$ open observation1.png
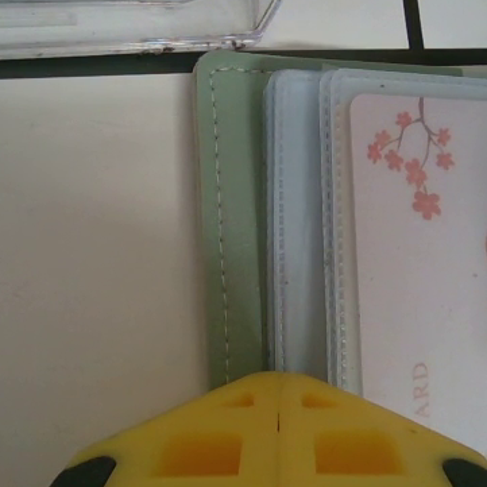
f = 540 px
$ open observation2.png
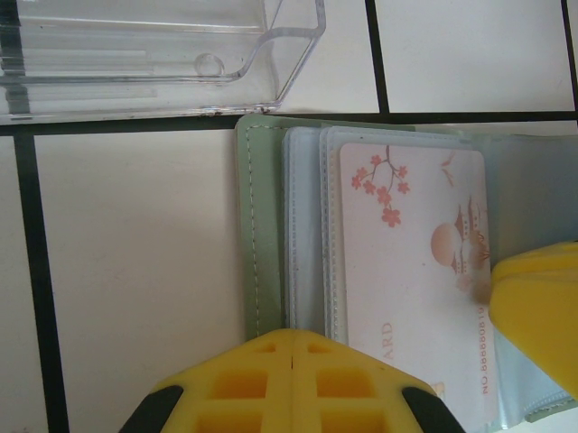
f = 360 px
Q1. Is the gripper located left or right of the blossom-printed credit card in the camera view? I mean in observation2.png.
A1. Left.

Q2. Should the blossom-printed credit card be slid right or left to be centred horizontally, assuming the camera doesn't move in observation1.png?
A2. Left.

